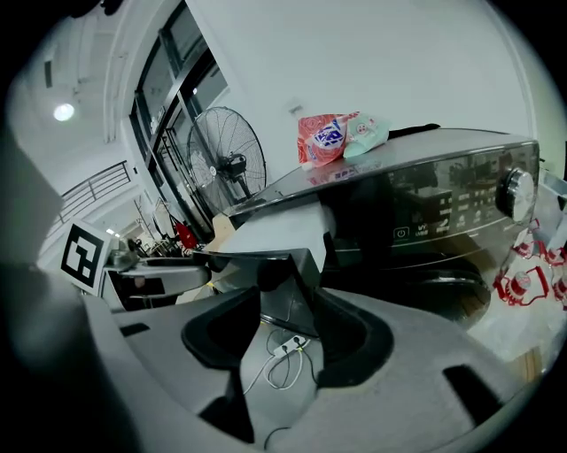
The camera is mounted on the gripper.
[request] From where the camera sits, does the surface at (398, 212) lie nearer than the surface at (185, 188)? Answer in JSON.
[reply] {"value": true}
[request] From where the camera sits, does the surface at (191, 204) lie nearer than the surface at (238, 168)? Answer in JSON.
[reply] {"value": false}
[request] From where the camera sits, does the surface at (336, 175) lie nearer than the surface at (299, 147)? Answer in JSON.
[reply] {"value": true}
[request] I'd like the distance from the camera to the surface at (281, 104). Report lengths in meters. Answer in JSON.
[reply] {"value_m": 0.713}
